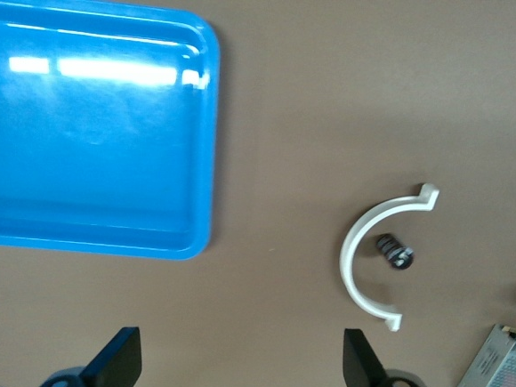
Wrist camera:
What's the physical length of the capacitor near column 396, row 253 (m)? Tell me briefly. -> Approximately 0.049 meters.
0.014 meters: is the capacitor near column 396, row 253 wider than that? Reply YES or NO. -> YES.
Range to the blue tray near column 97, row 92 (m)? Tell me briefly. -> Depth: 0.374 meters.
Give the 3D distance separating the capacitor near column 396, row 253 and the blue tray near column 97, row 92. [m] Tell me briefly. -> roughly 0.378 meters
